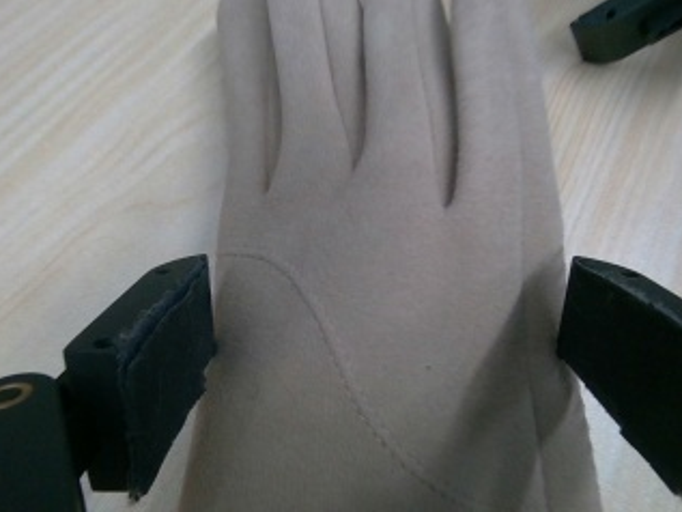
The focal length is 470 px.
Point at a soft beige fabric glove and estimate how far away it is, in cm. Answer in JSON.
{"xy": [392, 401], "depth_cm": 9.7}
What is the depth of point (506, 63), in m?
0.156
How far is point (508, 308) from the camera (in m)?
0.106
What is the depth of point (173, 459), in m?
0.095
